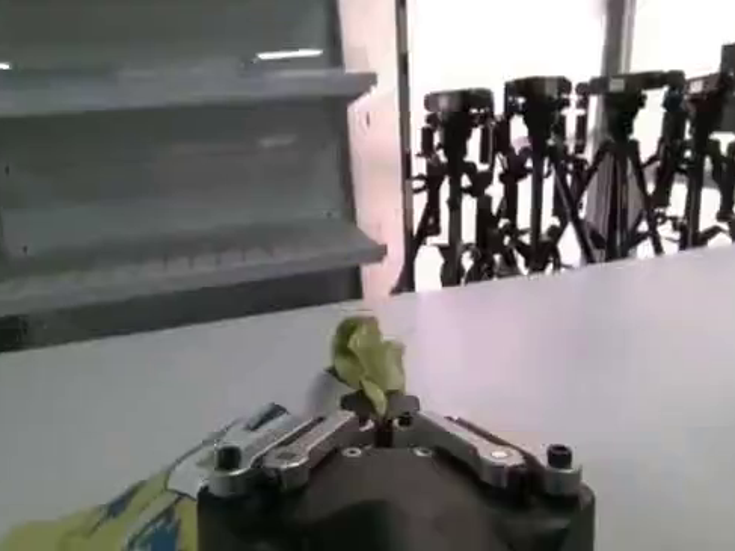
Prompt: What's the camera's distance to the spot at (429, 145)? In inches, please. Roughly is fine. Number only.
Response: 54

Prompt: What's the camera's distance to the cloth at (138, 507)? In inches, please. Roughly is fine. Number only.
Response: 11

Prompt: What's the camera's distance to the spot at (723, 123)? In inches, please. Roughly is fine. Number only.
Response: 58

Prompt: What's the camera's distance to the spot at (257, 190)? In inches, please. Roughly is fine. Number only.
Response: 54

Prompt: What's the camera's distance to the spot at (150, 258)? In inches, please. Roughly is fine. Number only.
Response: 45

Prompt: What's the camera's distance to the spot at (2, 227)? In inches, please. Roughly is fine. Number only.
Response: 47

